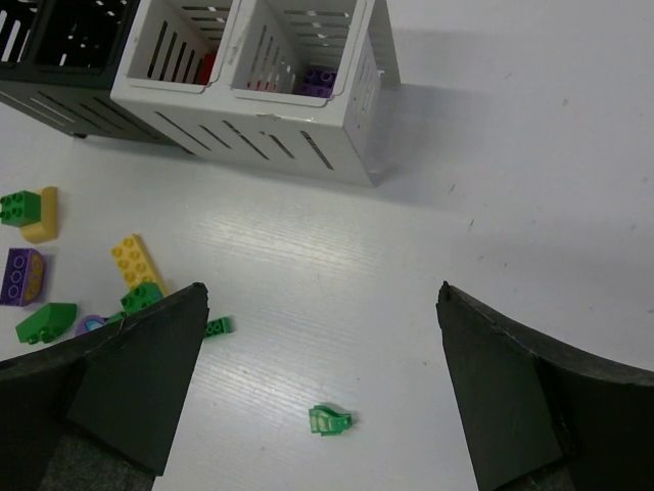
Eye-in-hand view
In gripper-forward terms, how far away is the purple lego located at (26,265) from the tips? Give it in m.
Approx. 0.176 m

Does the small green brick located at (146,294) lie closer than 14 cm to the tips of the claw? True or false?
False

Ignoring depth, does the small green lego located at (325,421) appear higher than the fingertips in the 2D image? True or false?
False

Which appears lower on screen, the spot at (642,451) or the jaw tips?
The spot at (642,451)

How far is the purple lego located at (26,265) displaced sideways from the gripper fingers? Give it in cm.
33.4 cm left

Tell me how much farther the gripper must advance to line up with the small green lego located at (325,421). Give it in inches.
Approx. 0.7 in

